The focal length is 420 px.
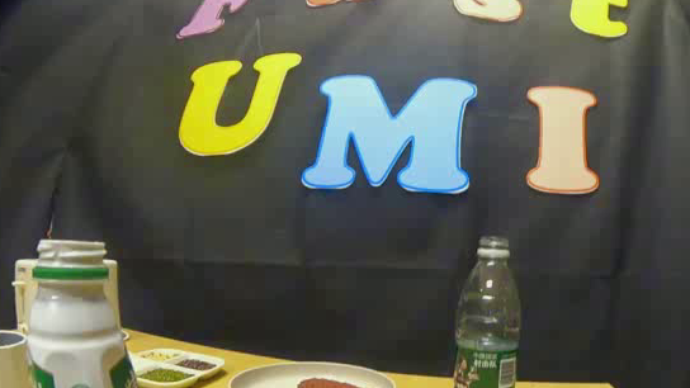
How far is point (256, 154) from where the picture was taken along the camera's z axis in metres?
1.083

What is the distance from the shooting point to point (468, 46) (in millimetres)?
992

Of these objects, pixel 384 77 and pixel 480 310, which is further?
pixel 384 77

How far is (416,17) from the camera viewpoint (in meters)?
1.057

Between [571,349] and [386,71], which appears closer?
[571,349]

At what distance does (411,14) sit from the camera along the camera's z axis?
106.4cm

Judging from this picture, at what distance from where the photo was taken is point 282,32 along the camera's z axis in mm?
1206

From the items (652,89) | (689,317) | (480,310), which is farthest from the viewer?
(652,89)

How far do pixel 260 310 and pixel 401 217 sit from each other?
42.2cm

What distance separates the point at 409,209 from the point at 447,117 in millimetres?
263

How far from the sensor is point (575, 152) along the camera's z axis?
2.784 feet

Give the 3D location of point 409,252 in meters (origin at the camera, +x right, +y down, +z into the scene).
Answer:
(0.140, 0.147, 0.892)

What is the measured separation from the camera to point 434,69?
990 mm

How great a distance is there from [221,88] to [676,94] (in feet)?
4.098

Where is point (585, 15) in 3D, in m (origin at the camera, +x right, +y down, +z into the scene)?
(0.586, -0.637, 0.962)

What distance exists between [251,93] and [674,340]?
1.299 m

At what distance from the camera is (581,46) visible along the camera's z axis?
0.928 meters
